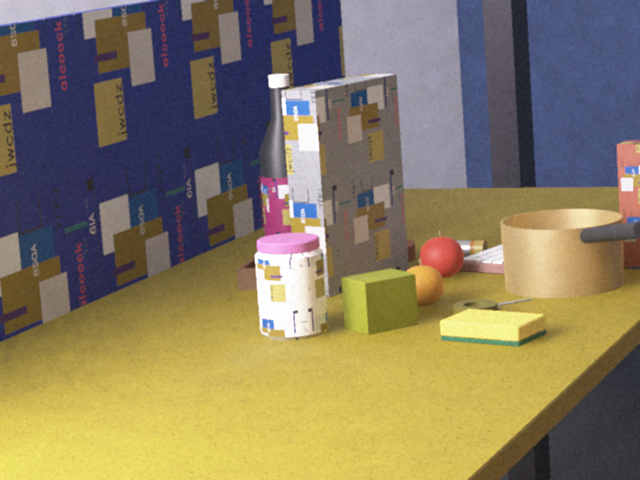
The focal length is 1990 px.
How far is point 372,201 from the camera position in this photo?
2903 millimetres

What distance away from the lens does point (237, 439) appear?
83.46 inches

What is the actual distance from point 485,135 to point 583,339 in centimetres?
412.3

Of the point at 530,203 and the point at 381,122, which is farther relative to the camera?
the point at 530,203

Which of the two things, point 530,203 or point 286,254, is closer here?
point 286,254

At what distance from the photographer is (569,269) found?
2.707 meters

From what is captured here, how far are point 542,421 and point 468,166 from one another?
14.848ft

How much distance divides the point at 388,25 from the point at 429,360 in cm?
405.9

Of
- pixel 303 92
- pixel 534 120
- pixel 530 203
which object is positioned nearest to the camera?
pixel 303 92

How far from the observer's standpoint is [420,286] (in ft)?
8.846

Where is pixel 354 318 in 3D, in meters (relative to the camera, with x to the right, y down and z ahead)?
(0.045, 0.102, 2.595)

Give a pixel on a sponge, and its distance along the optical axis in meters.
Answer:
(493,327), 2.465 meters

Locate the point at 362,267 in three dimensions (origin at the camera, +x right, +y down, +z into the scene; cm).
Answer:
(6.2, 4.0, 289.0)

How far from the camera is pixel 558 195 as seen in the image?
359.0 cm

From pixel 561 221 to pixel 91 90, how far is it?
70.9cm

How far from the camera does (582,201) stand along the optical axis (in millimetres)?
3506

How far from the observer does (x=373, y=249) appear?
2.911 m

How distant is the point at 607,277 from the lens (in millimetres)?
2728
